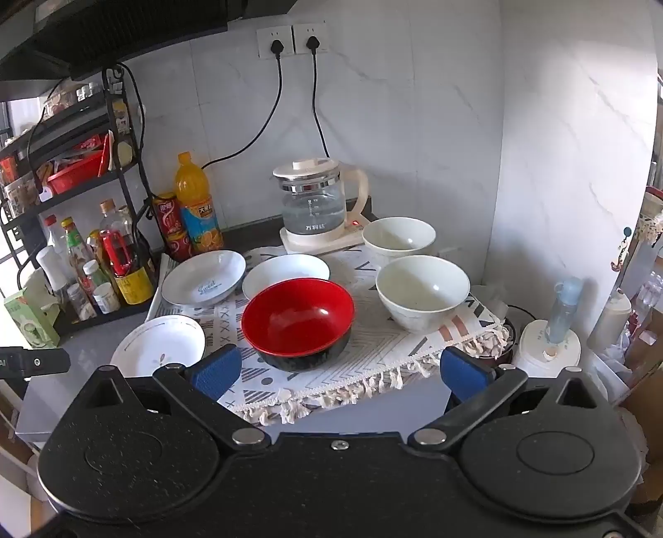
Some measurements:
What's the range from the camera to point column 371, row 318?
52.0 cm
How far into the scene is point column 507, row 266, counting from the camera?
111.0 cm
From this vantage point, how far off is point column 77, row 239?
51.0 cm
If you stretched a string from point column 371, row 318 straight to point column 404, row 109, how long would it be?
61.0 cm
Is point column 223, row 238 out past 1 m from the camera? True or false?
false
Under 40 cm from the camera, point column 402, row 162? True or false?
false
